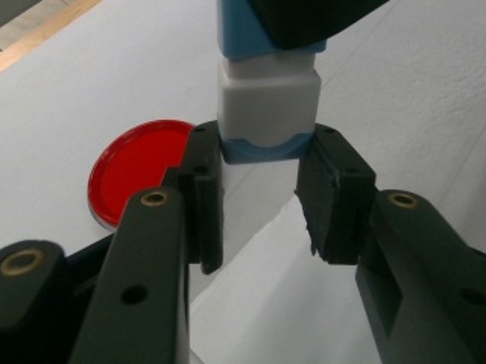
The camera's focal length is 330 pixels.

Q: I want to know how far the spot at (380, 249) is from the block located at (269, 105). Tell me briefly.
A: Roughly 5.1 centimeters in a straight line.
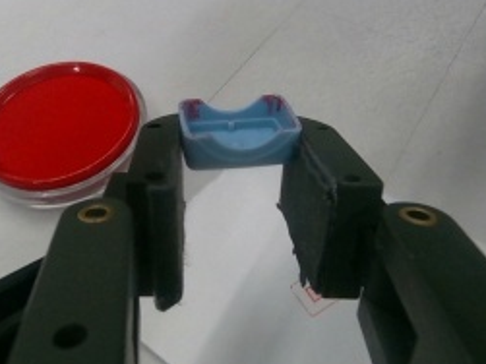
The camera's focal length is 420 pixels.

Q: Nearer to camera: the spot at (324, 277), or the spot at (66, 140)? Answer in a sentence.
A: It looks like the spot at (324, 277) is nearer.
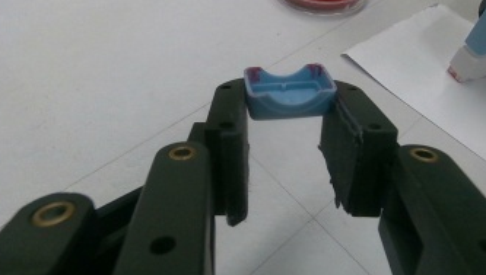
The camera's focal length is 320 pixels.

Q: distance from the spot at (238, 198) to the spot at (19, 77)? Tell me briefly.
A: About 19.1 centimeters, straight-line.
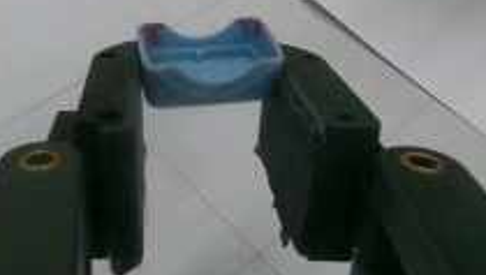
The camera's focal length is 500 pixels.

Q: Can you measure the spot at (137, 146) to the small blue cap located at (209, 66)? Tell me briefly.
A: Looks like 3.2 centimeters.
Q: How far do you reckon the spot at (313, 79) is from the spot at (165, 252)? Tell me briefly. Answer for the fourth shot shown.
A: Roughly 7.5 centimeters.
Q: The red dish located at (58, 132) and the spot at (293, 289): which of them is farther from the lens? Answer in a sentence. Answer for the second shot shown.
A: My answer is the red dish located at (58, 132).
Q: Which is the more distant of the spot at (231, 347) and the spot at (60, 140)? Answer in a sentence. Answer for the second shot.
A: I think the spot at (60, 140).
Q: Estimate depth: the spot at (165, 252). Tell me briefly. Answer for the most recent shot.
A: 14.8 centimeters or so.
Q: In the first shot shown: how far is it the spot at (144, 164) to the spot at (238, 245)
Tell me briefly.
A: Around 7.5 centimeters.
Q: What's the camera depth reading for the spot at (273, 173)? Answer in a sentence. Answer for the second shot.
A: I'd say 18.5 centimeters.
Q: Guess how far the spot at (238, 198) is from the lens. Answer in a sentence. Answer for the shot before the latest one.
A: It's 8.8 centimeters away.
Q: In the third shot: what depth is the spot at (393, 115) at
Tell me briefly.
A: About 18.2 centimeters from the camera.
